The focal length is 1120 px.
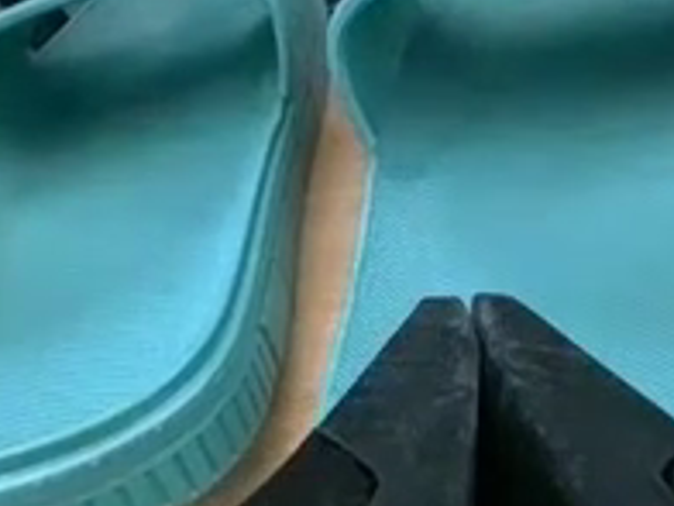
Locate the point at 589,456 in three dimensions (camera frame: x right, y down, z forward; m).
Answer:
(0.016, 0.013, 0.073)

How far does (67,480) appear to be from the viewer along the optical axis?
0.693ft

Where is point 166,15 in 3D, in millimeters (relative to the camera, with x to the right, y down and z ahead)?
(-50, -70, 325)

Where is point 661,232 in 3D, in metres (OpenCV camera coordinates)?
(0.064, -0.004, 0.218)

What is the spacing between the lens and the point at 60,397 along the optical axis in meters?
0.225

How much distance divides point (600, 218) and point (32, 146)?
0.534 ft

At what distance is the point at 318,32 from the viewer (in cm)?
32.9

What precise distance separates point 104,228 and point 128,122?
0.048 meters

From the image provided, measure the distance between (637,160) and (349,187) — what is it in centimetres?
9.0

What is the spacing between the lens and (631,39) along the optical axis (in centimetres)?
25.1

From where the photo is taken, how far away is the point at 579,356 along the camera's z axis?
90 millimetres

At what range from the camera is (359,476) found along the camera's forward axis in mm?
69

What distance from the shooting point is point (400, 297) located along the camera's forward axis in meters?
0.224

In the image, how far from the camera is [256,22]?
0.314m

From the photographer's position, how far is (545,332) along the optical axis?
95mm
